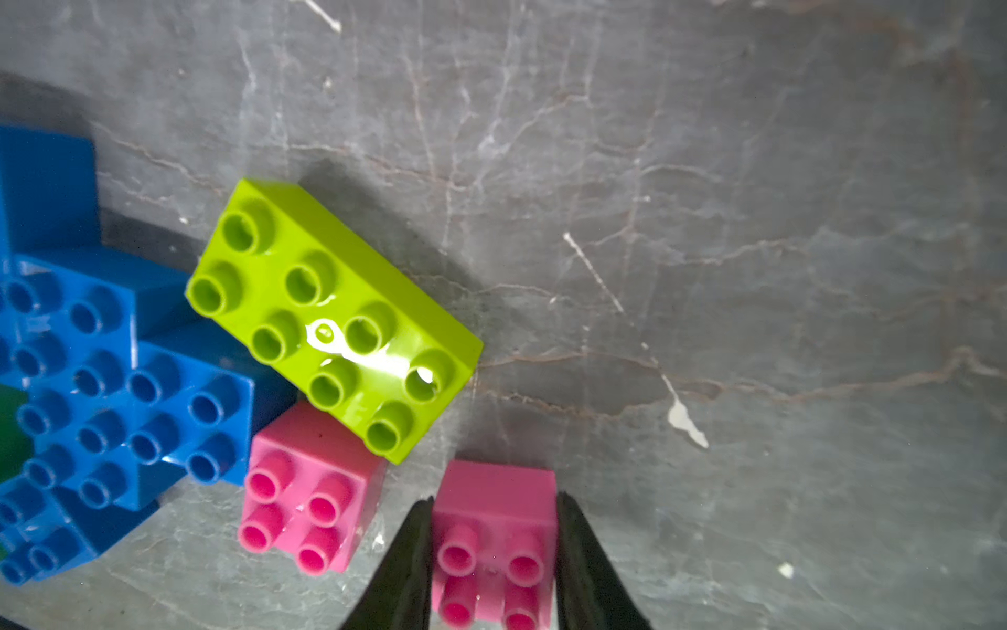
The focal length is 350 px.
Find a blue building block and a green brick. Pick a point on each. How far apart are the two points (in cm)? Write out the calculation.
Blue building block: pixel (207, 395), depth: about 8.3 cm
Green brick: pixel (327, 313), depth: about 8.0 cm
Offset in the image plane: about 3.5 cm
Depth offset = 8.3 - 8.0 = 0.3 cm
Distance = sqrt(offset in the image plane^2 + depth offset^2) = sqrt(3.5^2 + 0.3^2) = 3.5 cm
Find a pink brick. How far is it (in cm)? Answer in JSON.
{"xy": [316, 475], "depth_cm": 9.1}
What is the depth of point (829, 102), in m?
0.08
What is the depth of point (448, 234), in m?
0.09
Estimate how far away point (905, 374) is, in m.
0.09
